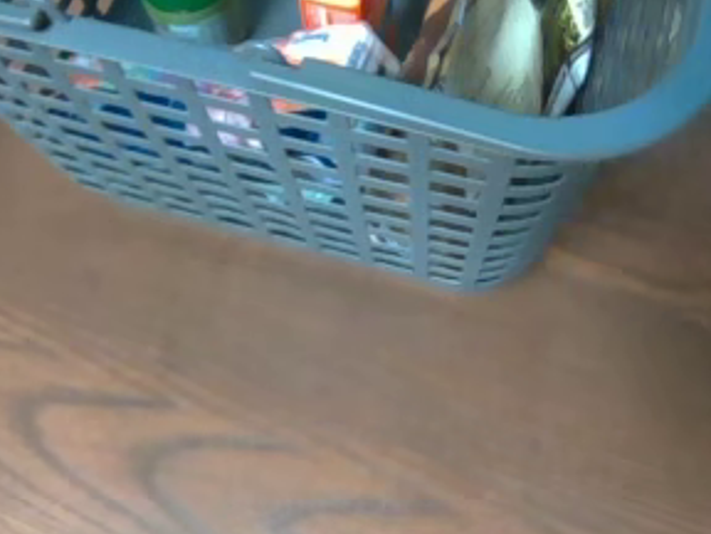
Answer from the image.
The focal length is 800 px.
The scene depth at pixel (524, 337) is 0.55m.
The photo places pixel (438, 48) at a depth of 0.41m.
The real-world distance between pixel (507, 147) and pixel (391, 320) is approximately 0.28m.
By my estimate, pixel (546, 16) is 0.49m from the camera.
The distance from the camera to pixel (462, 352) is 0.54m.
